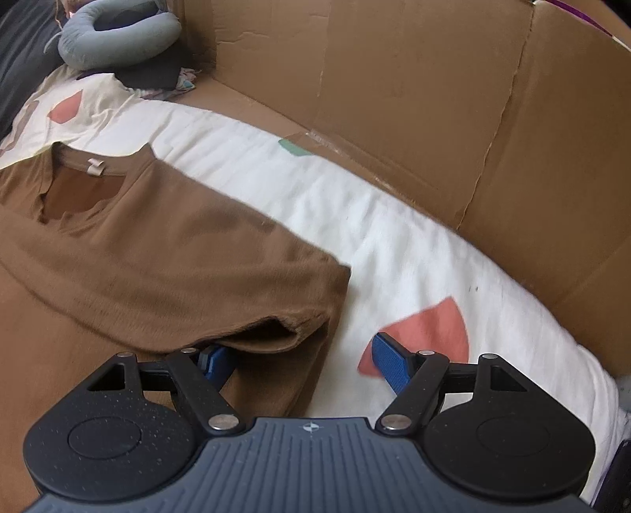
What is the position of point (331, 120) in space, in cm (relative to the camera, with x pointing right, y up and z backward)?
(2.0, 17.5, -31.5)

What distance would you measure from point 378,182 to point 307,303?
0.18 metres

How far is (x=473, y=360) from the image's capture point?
16.4 cm

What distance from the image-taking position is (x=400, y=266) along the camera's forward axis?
20.9 cm

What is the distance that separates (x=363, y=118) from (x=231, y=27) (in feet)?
1.07

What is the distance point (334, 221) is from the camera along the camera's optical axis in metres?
0.23

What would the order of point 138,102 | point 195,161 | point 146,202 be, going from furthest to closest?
point 138,102
point 195,161
point 146,202

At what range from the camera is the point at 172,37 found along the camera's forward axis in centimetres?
37.8

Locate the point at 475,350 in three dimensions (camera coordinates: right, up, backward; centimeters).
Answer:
(10.8, -5.5, -16.8)

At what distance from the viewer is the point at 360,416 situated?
0.486 feet

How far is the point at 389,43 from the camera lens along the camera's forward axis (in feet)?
0.65

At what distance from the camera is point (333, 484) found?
0.04 m

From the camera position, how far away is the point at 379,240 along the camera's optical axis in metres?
0.22

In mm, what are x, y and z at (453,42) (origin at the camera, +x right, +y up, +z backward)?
(107, 173, -153)

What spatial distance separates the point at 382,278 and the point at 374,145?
16.1 cm

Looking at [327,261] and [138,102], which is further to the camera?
[138,102]

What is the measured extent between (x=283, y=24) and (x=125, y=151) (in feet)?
0.84

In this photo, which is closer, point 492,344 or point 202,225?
point 492,344

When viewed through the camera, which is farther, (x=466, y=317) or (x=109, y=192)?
(x=109, y=192)

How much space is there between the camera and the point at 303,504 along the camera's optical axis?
3.5 centimetres

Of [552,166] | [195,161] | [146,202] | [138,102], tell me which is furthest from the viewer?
[138,102]

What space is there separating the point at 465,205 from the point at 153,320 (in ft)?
0.85

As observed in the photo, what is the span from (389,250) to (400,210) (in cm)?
4.9
